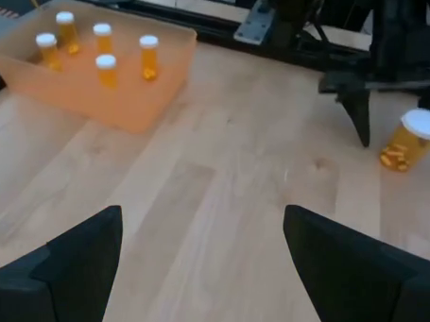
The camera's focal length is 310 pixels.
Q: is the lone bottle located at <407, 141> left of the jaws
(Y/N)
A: N
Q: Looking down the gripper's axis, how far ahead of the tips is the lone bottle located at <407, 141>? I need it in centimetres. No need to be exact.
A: 25 centimetres
